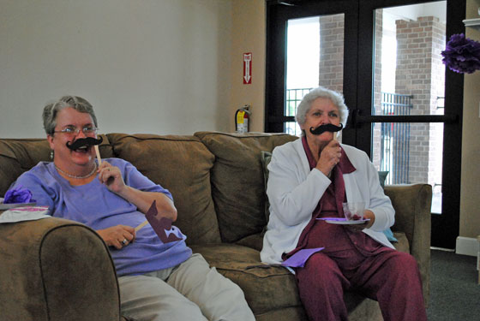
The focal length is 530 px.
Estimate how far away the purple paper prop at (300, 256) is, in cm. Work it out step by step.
Edges: (281, 264), (323, 248)
True span ≈ 17.3 cm
Apparent span = √((323 − 281)² + (264 − 248)²) = 45 px
Distance = focal length × true span ÷ apparent span = 530 × 17.3 ÷ 45 = 203.8 cm
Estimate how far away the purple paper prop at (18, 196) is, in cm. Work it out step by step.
Edges: (3, 200), (34, 200)
True span ≈ 8.8 cm
Apparent span = 34 − 3 = 31 px
Distance = focal length × true span ÷ apparent span = 530 × 8.8 ÷ 31 = 150.5 cm
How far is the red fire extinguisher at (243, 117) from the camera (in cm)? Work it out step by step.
Edges: (244, 105), (244, 133)
True span ≈ 27.4 cm
Apparent span = 133 − 105 = 28 px
Distance = focal length × true span ÷ apparent span = 530 × 27.4 ÷ 28 = 518.6 cm
